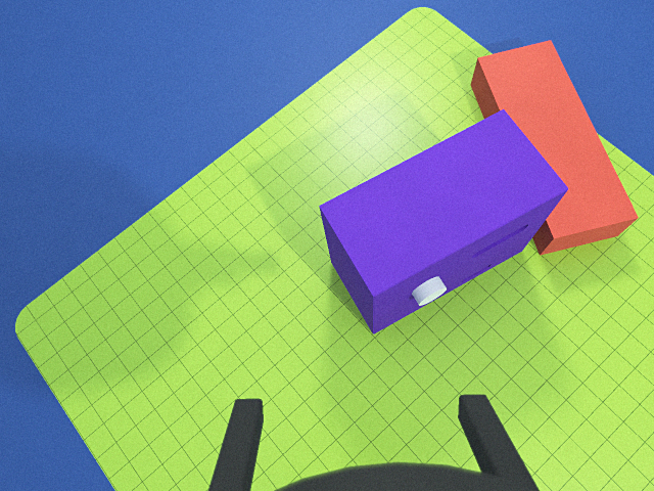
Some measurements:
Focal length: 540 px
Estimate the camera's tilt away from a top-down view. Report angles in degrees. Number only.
22

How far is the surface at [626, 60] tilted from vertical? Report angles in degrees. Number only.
90

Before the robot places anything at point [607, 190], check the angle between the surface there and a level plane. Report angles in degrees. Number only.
0

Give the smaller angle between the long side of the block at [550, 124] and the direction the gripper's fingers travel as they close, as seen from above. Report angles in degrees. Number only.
78

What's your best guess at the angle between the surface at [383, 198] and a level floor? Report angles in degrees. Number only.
0

